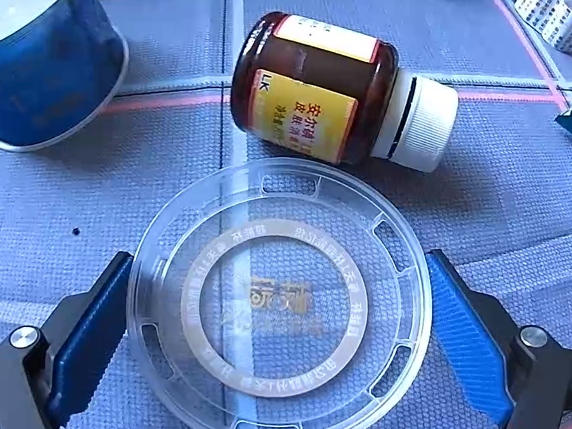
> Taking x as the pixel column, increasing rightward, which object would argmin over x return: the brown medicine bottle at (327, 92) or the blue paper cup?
The blue paper cup
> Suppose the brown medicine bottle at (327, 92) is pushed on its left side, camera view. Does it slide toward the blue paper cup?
No
